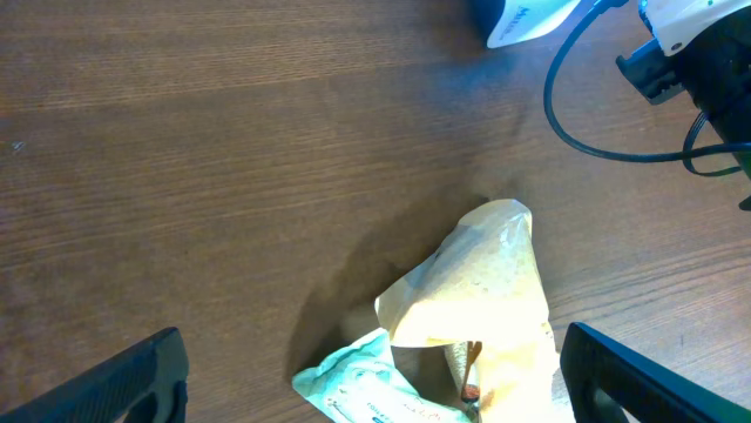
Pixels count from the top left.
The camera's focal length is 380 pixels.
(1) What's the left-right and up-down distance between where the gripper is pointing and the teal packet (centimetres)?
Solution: Left: 1.3 cm, then down: 15.0 cm.
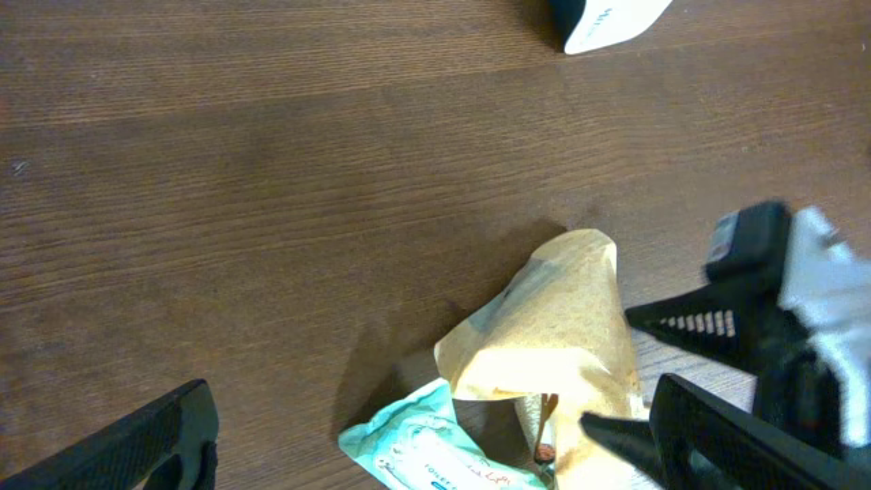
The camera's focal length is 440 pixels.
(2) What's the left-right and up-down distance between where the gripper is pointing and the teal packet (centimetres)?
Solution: Left: 1.3 cm, then down: 15.0 cm.
